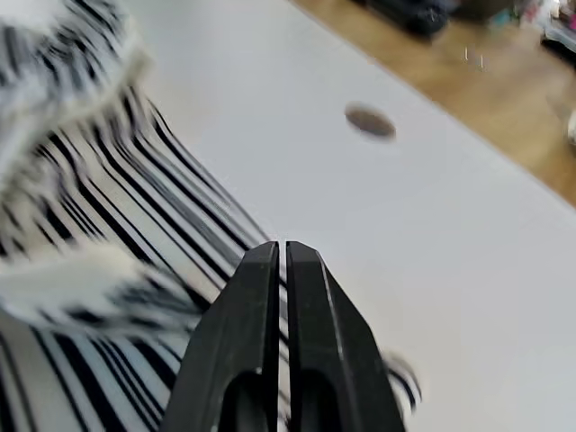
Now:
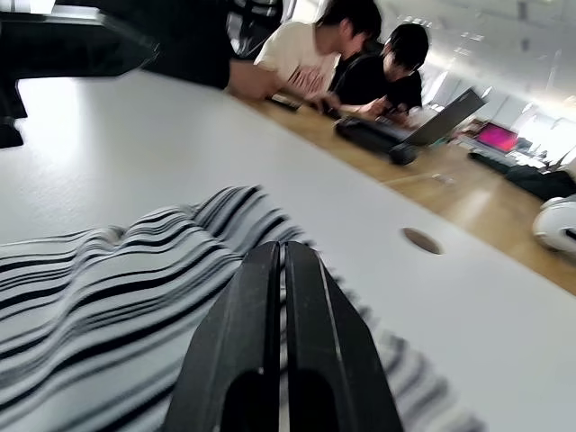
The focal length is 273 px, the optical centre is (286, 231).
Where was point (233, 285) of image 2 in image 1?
on the gripper
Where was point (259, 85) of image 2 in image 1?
out of view
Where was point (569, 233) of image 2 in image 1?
out of view
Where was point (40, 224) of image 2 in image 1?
out of view
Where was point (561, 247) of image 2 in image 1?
out of view
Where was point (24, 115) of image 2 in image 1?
out of view
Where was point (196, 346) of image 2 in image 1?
on the gripper
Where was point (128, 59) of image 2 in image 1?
out of view
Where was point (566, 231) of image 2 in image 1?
out of view
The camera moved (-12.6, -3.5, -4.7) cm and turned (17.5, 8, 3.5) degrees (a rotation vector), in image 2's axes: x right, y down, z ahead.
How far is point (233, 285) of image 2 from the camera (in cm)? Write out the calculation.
Same point in image 1: it moves with the camera, so can't triangulate
Depth ≈ 7.2 cm
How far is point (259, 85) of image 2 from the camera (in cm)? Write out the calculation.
Same point in image 1: out of view, so can't triangulate
Depth ≈ 72.1 cm
